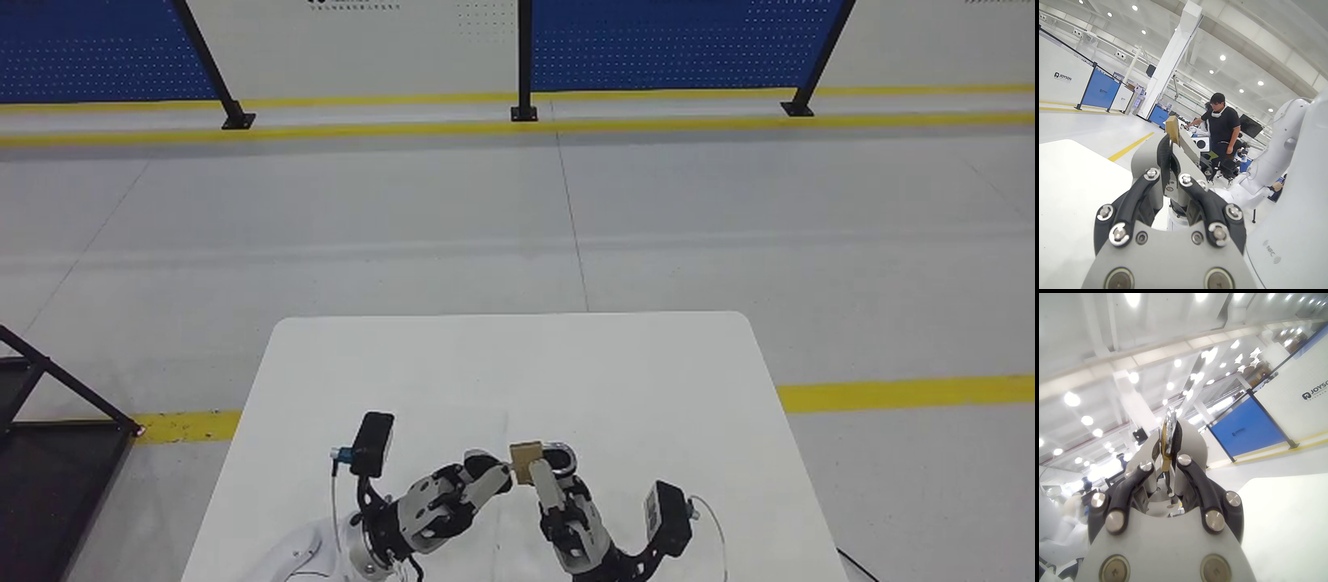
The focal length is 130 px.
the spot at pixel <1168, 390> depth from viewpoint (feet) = 14.1
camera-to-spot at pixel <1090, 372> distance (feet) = 6.9
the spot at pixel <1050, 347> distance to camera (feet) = 5.7
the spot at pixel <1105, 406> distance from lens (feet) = 10.7
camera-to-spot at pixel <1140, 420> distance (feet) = 7.6
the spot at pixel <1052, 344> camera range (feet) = 5.6
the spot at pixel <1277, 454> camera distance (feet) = 7.6
